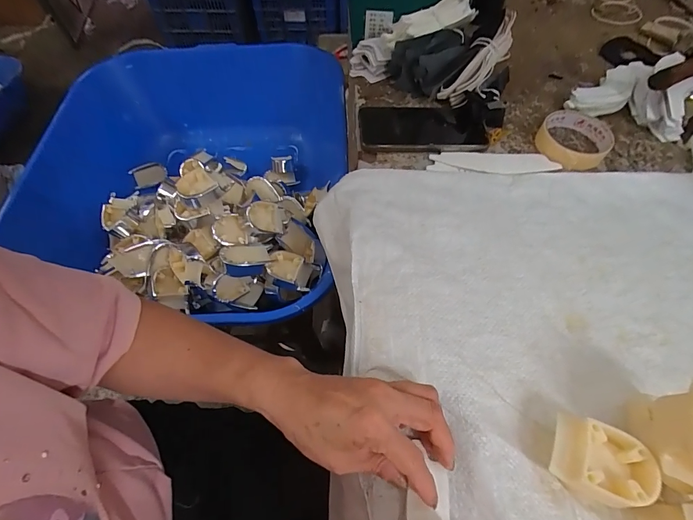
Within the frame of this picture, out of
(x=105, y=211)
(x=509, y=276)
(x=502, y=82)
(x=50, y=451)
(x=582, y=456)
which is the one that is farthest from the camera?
(x=105, y=211)

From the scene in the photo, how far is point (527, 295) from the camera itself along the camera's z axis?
0.348 metres

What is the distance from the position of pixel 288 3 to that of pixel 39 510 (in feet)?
6.493

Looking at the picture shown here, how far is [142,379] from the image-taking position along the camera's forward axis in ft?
0.930

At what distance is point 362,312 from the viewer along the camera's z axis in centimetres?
33.5

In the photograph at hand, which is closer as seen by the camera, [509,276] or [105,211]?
[509,276]

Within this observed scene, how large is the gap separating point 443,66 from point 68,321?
0.500 metres

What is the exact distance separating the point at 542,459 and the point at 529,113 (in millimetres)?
444

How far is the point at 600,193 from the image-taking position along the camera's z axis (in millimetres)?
412

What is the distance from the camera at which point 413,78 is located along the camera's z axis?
1.637 ft

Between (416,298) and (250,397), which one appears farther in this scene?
(416,298)

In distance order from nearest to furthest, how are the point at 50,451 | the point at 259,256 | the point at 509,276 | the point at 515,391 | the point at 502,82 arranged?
the point at 50,451 → the point at 515,391 → the point at 509,276 → the point at 259,256 → the point at 502,82

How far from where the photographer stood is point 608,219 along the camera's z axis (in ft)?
1.305

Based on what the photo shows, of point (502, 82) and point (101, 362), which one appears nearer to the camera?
point (101, 362)

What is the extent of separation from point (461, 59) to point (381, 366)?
0.413 metres

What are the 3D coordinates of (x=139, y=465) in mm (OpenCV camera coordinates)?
(-174, 172, 294)

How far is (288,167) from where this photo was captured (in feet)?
2.349

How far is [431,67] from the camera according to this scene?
475mm

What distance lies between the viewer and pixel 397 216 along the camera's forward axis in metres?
0.390

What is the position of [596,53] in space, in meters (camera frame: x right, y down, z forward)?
(0.421, -0.349, 0.592)

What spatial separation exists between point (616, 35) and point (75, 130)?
989mm

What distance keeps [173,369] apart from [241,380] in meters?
0.056

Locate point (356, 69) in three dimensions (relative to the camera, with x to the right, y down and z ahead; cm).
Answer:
(1.5, -29.4, 54.2)
